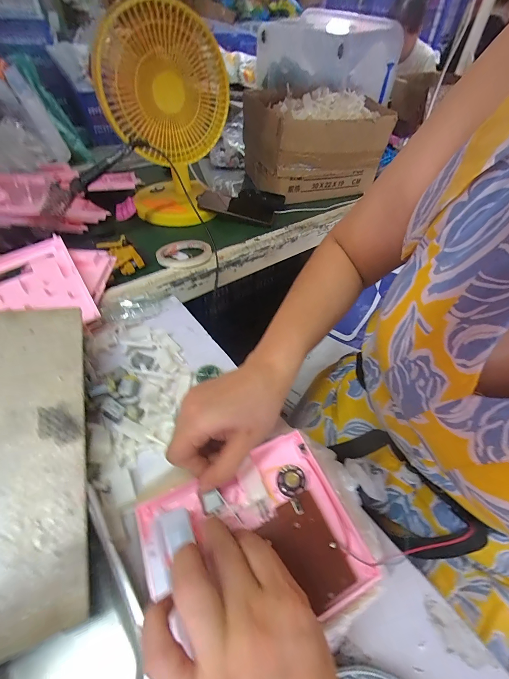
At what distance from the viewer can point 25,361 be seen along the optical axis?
30.8 centimetres

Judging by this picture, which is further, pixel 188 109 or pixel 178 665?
pixel 188 109

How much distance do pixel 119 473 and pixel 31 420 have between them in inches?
3.69

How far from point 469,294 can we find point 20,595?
37.5 cm

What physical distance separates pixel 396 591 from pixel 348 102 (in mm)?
898

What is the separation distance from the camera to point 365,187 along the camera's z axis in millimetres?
778

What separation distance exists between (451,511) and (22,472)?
41.7 centimetres

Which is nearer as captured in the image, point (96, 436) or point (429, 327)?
point (429, 327)

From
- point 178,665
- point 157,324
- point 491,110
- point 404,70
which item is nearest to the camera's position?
point 178,665

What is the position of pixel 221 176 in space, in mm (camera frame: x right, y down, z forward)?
(-98, -495, 900)

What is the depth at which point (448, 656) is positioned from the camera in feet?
0.743

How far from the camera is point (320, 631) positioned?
16.2cm

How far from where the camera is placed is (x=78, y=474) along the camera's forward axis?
0.263 metres

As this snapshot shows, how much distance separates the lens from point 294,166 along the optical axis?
66.4cm

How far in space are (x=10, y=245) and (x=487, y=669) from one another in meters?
0.857

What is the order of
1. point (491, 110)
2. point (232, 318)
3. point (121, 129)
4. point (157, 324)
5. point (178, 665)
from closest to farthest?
point (178, 665) < point (491, 110) < point (157, 324) < point (121, 129) < point (232, 318)

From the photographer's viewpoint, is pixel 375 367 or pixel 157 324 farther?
pixel 157 324

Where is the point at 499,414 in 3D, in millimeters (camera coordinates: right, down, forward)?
(152, 46, 177)

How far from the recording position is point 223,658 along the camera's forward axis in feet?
0.475

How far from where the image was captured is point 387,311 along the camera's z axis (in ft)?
0.835

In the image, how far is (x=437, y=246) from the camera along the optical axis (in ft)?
0.718

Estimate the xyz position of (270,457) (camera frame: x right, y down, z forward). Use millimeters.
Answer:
(16, 118, 296)

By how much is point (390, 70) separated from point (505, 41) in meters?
1.161
